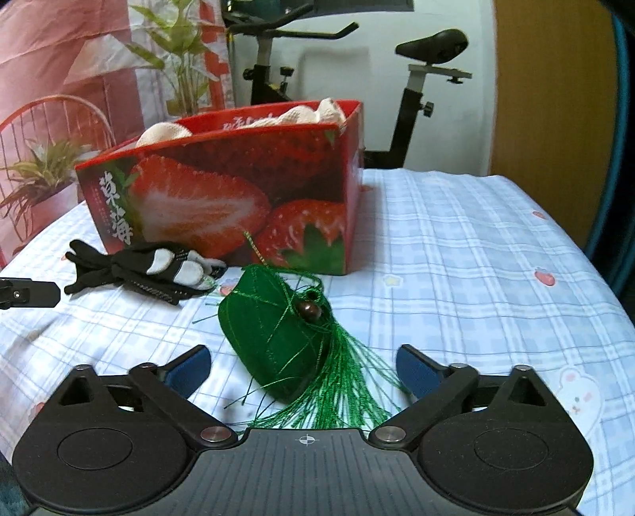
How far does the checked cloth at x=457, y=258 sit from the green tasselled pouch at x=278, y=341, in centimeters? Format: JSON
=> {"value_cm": 19.4}
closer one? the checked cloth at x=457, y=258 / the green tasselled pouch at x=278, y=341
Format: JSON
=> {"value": "green tasselled pouch"}
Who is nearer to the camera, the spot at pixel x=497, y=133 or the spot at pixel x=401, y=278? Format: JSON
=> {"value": "spot at pixel x=401, y=278"}
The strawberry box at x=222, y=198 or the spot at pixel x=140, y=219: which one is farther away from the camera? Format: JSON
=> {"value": "spot at pixel x=140, y=219"}
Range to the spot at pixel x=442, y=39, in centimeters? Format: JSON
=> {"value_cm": 54.1}
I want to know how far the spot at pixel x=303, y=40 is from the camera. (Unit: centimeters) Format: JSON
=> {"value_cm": 100.7}
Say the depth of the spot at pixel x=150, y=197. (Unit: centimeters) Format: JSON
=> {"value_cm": 24.6}
